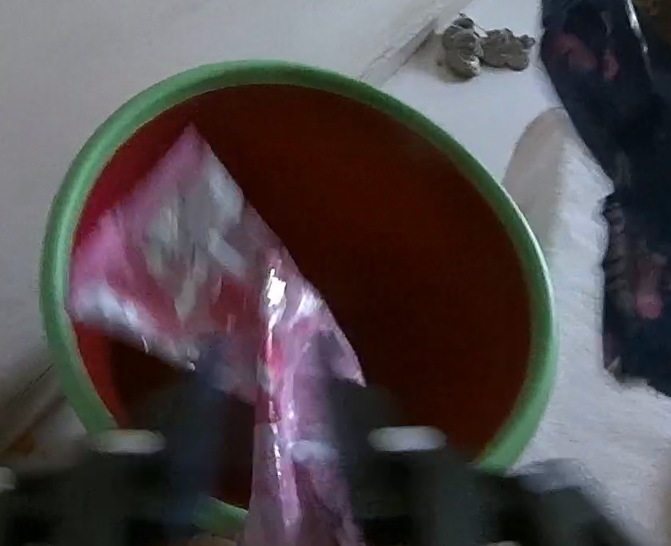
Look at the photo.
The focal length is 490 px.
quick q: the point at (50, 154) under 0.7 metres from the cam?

yes

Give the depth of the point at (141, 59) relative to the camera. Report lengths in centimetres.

approximately 32.6 centimetres

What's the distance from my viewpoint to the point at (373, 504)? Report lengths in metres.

approximately 0.073 metres

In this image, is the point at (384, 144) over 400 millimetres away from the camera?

no

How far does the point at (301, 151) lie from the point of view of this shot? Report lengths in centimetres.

approximately 30.7 centimetres

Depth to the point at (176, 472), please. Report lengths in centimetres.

approximately 7.4 centimetres

